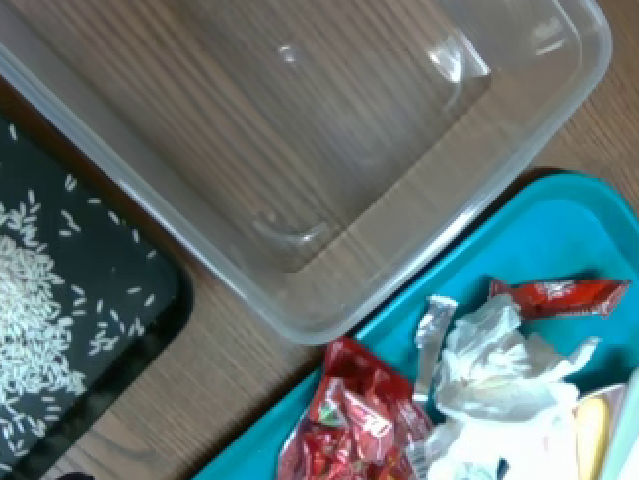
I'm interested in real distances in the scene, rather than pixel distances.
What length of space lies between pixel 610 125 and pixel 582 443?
19.3 centimetres

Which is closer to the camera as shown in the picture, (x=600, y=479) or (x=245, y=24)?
(x=245, y=24)

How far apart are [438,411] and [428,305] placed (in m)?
0.060

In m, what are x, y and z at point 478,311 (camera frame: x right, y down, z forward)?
(0.088, 0.039, 0.344)

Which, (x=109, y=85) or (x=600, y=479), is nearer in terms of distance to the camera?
(x=109, y=85)

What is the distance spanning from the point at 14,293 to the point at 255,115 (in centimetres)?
14.5

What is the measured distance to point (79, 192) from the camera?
33.0 centimetres

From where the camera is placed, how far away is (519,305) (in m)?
0.352

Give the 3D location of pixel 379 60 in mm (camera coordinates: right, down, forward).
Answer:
(33, -95, 344)

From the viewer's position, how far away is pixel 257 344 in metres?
0.351

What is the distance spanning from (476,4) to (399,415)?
0.219m

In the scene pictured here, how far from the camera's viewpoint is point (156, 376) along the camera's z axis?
347 mm

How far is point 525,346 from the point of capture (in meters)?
0.327

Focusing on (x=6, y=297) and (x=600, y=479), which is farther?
(x=600, y=479)

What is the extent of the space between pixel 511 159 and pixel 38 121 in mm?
221

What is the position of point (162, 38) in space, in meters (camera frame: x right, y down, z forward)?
(-0.074, -0.097, 0.331)

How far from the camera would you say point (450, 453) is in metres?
0.323

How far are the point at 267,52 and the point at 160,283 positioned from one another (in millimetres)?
129

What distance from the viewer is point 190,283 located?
0.340m

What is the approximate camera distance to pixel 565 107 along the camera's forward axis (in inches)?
10.06

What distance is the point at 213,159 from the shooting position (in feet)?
1.112
